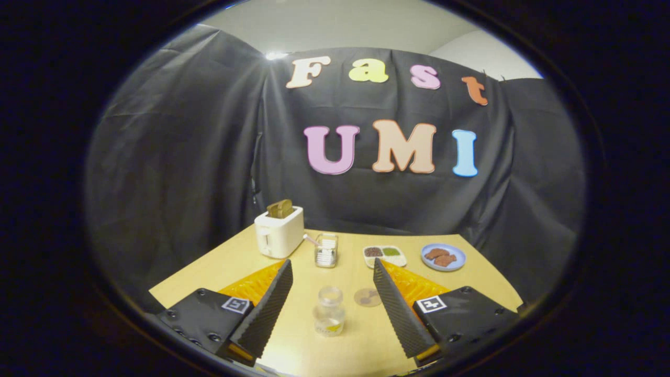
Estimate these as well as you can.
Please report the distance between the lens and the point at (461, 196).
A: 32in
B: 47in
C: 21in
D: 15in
A: 32in
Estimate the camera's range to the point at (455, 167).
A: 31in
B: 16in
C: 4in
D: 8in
A: 31in
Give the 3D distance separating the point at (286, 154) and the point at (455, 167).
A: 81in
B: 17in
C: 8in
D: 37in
D: 37in
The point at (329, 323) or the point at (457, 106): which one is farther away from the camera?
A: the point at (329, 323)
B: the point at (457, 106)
B: the point at (457, 106)
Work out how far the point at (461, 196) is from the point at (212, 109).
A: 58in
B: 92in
A: 58in
